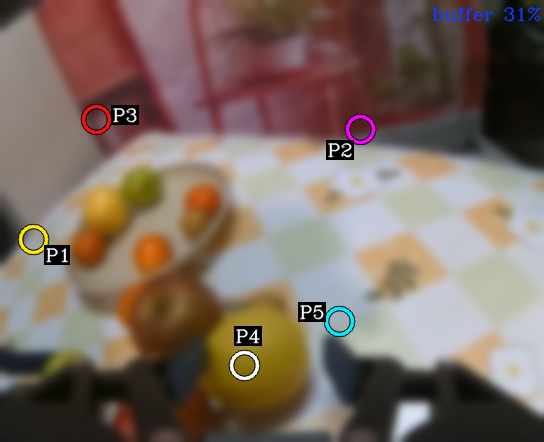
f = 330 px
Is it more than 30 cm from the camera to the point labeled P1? yes
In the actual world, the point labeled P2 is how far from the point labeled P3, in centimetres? Approximately 75.2 cm.
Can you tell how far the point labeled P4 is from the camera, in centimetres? Estimated at 15.2 cm.
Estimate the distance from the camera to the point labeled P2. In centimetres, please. Approximately 97.0 cm.
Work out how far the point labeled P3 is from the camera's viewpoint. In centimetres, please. It's about 74.3 cm away.
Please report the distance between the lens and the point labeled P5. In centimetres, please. Roughly 21.4 cm.
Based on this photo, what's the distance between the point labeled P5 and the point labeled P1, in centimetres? I get 48.2 cm.
